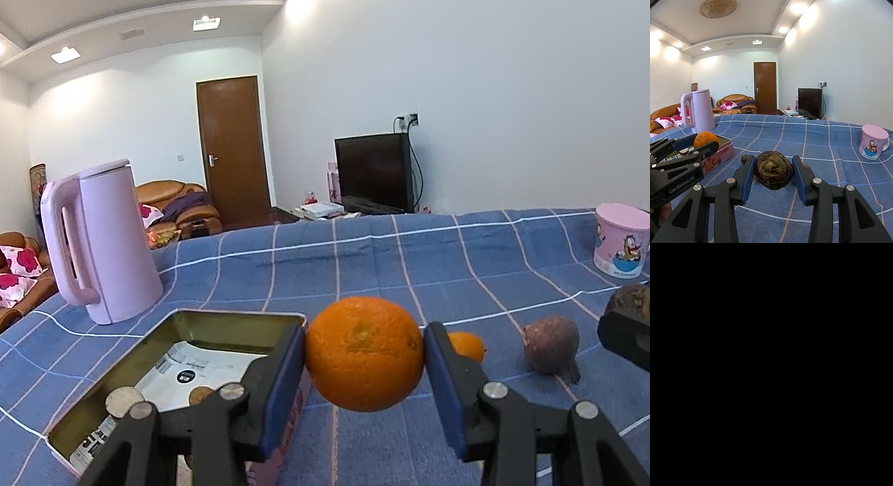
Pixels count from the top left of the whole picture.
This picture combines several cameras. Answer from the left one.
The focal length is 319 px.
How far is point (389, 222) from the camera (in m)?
0.46
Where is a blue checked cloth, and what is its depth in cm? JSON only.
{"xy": [424, 269], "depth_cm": 41.6}
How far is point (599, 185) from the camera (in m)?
0.91
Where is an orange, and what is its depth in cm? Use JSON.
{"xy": [366, 352], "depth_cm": 10.2}
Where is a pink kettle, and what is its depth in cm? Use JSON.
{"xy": [102, 243], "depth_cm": 31.1}
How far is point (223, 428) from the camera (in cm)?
6.1
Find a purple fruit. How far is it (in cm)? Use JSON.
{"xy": [551, 344], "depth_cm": 20.0}
